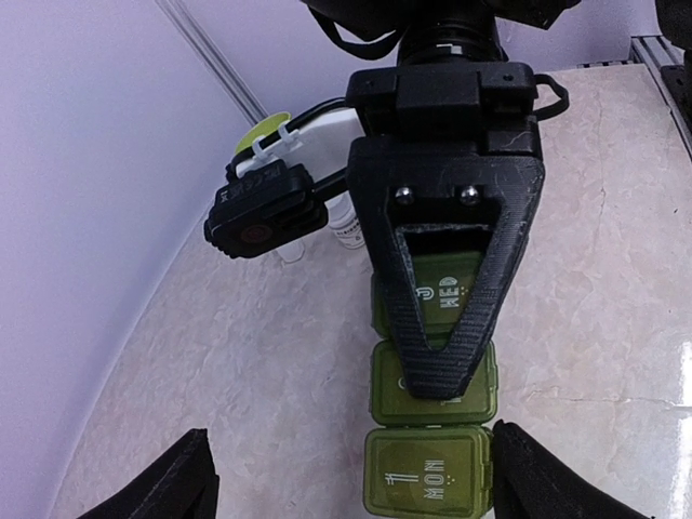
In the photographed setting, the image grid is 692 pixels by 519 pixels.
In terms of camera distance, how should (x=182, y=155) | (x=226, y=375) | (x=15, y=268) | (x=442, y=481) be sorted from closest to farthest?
(x=442, y=481) < (x=226, y=375) < (x=15, y=268) < (x=182, y=155)

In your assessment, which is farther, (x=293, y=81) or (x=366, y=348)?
(x=293, y=81)

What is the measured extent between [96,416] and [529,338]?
56.2 centimetres

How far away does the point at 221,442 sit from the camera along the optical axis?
31.8 centimetres

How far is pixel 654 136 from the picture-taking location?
0.911 ft

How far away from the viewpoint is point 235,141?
756 millimetres

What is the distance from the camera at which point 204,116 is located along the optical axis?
68.9cm

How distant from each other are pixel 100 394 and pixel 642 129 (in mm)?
806

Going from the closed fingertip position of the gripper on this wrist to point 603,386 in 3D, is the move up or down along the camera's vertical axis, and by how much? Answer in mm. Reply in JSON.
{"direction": "down", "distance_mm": 29}

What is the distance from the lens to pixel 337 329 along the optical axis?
338 mm

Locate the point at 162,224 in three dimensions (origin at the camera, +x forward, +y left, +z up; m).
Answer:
(0.620, 0.325, 0.063)

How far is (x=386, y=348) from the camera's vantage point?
0.12 meters

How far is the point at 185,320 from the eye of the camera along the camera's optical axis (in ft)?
1.54

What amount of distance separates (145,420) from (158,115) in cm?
51.4

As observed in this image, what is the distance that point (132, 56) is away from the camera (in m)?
0.55

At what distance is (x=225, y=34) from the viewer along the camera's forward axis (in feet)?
2.10

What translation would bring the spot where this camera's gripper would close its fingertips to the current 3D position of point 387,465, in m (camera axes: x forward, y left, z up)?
(0.013, -0.011, -0.013)

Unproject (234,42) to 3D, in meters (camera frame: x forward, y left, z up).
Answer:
(0.652, 0.224, 0.431)

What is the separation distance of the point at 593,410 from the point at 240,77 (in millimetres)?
811

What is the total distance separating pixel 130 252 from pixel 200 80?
372 millimetres

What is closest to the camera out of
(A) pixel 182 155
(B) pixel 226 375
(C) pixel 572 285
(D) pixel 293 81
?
(C) pixel 572 285

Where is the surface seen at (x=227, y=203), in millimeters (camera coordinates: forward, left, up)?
(160, 52, 24)

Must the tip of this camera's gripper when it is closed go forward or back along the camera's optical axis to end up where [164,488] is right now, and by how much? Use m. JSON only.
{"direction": "back", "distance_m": 0.029}

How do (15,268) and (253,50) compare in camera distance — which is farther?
(253,50)

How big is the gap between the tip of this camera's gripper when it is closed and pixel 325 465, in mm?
195

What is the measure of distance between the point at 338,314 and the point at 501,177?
25.6cm
